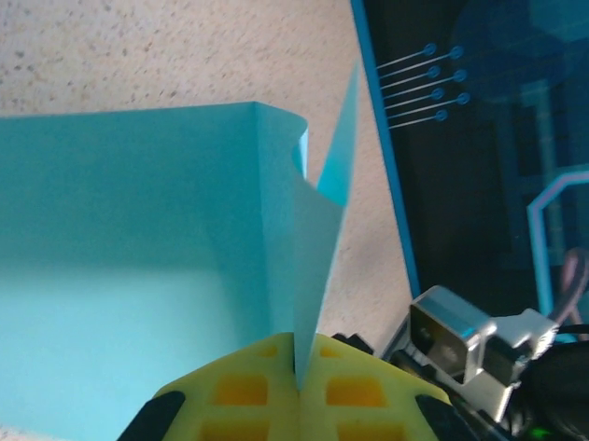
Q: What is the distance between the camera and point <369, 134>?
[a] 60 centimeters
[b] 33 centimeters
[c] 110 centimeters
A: [a]
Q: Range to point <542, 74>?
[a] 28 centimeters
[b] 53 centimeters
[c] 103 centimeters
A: [b]
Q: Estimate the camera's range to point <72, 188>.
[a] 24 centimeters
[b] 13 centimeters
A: [a]
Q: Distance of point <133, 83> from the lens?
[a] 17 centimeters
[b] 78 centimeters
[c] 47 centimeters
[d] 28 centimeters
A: [d]
